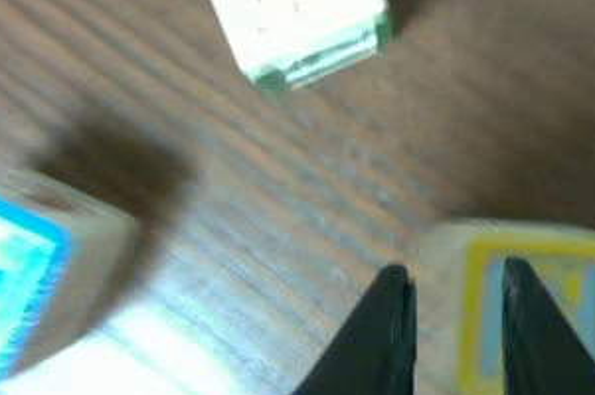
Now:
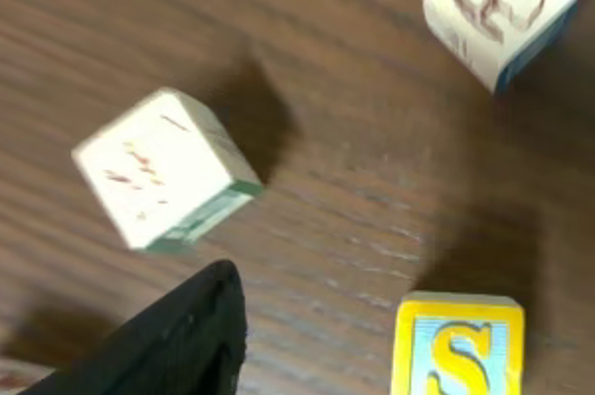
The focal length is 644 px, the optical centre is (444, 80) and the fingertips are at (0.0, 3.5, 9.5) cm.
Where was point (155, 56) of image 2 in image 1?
out of view
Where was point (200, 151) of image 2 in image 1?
out of view
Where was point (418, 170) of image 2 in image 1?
[581, 61]
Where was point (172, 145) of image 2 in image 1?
out of view
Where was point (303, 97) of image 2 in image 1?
out of view
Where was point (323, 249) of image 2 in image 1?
[451, 130]
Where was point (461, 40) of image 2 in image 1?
out of view
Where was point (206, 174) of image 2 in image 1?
out of view
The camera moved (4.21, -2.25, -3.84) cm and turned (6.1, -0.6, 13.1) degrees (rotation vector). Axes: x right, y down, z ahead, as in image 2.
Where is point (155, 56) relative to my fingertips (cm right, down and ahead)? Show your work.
Match in image 1: out of view, so can't triangulate
Depth ~ 19.7 cm
Right of the camera = (x - centre x) * depth / focal length = (155 - 444) * 19.7 / 644 = -8.8 cm
Down from the camera = (y - centre y) * depth / focal length = (56 - 80) * 19.7 / 644 = -0.7 cm
Offset = (right, down, depth) - fingertips = (-8.8, -0.7, 19.7) - (0.0, 3.5, 9.5) = (-8.8, -4.2, 10.2) cm
Would the fingertips close on that exact spot? no
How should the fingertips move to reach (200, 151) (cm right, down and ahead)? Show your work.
Match in image 1: out of view, so can't triangulate
Depth ~ 16.2 cm
Right of the camera = (x - centre x) * depth / focal length = (200 - 444) * 16.2 / 644 = -6.1 cm
Down from the camera = (y - centre y) * depth / focal length = (151 - 80) * 16.2 / 644 = 1.8 cm
Offset = (right, down, depth) - fingertips = (-6.1, 1.8, 16.2) - (0.0, 3.5, 9.5) = (-6.1, -1.7, 6.7) cm
Would the fingertips close on that exact spot? no
